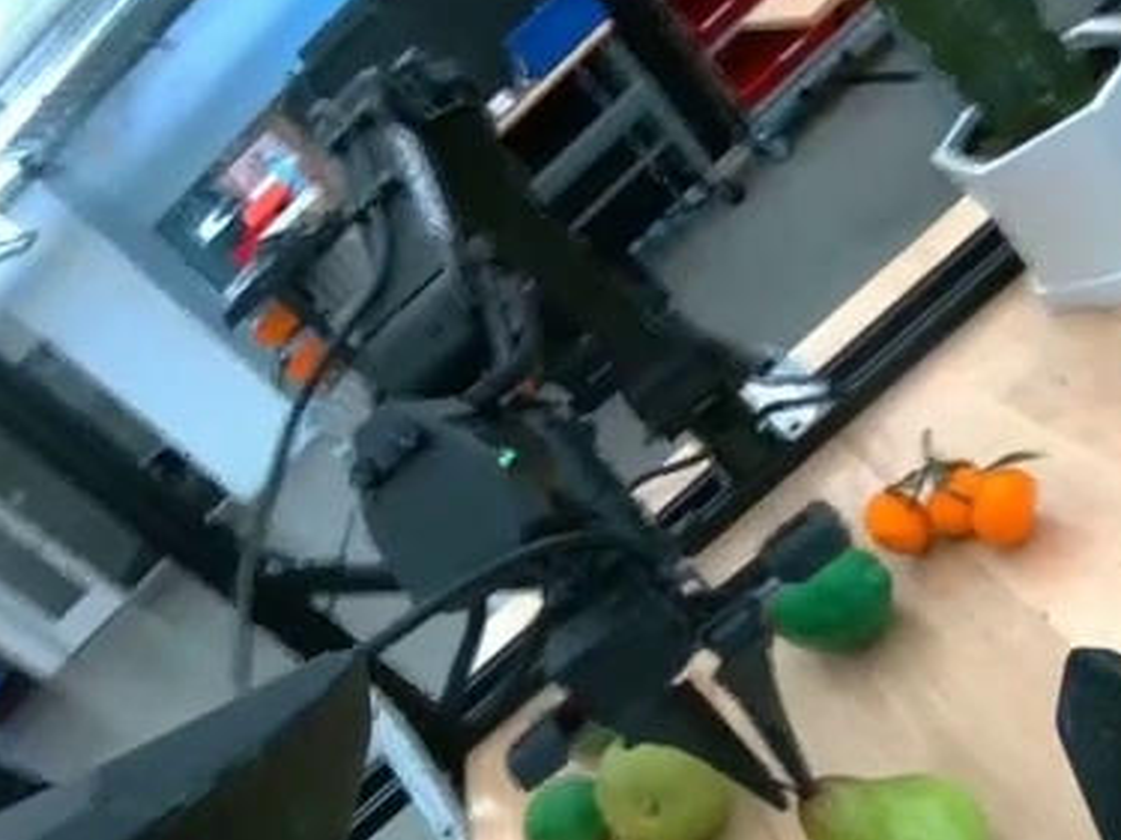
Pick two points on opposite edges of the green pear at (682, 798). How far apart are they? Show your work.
Actual span ≈ 7.8 cm
Edges: (596, 798), (730, 798)
Span in pixels = 730 − 596 = 134 px
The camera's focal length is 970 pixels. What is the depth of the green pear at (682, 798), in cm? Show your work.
Depth = focal length × actual span / span in pixels = 970 × 7.8 / 134 = 56.5 cm
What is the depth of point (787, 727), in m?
0.414
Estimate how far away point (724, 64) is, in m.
4.253
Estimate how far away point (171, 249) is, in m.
4.983
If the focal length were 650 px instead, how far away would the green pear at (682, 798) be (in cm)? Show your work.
Depth = focal length × actual span / span in pixels = 650 × 7.8 / 134 = 37.8 cm
